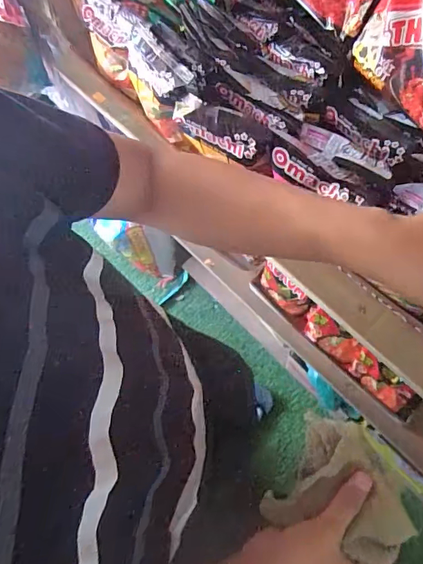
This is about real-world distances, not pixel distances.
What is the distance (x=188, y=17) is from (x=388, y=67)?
251 mm

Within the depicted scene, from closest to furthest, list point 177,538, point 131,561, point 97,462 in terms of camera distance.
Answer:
point 97,462
point 131,561
point 177,538

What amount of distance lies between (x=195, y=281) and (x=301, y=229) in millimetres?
1137

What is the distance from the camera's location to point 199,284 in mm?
1459

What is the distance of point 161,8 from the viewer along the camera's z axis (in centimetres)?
51.3

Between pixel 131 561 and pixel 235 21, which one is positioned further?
pixel 235 21

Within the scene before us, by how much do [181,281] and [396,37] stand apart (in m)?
1.15

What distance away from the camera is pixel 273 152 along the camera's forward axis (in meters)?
0.41

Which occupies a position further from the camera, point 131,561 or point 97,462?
point 131,561

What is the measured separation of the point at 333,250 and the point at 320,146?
0.531 ft

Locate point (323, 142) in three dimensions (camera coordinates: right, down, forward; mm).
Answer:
(116, -145, 422)

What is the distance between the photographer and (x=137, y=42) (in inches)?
19.02

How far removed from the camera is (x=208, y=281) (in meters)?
1.44

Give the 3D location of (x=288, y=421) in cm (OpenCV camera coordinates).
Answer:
(23.7, 38.3, 132.9)

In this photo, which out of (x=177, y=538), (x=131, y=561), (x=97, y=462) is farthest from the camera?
(x=177, y=538)

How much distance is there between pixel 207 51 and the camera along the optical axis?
477 millimetres

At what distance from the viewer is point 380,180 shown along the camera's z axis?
1.305 ft

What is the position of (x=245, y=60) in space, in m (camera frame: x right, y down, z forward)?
(0.040, -0.257, 0.472)

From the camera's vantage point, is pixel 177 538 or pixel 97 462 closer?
pixel 97 462

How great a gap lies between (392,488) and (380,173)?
27.7cm

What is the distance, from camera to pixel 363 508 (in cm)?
38.4

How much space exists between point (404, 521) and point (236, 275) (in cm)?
61.1

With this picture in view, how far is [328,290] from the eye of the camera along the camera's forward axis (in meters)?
0.49
